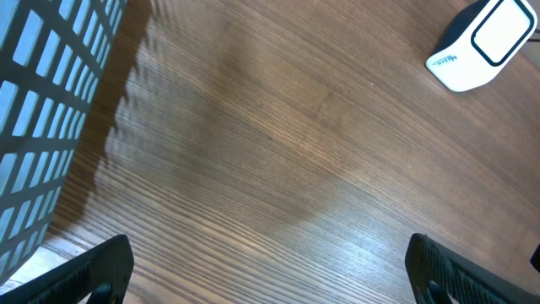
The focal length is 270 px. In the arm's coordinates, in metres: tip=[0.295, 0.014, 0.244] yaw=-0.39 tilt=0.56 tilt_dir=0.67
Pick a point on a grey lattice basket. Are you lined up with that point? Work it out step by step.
Grey lattice basket: pixel (56, 32)
Where the gripper would land: (209, 184)
Error right in the picture ≈ -0.101 m
Error up in the picture ≈ 0.104 m
Picture right, in the arm's axes = (cos(yaw), sin(yaw)) = (cos(-0.39), sin(-0.39)) = (0.925, -0.380)
Picture up, in the arm's axes = (-sin(yaw), cos(yaw)) = (0.380, 0.925)
Move = error right · picture right + error up · picture up = -0.101 · (0.925, -0.380) + 0.104 · (0.380, 0.925) = (-0.054, 0.135) m
Target = tip + move = (0.295, 0.014) + (-0.054, 0.135) = (0.241, 0.149) m
Distance to move = √((-0.054)² + 0.135²) = 0.145 m
Lined up (within 0.02 m)? 0.145 ≥ 0.02, so no
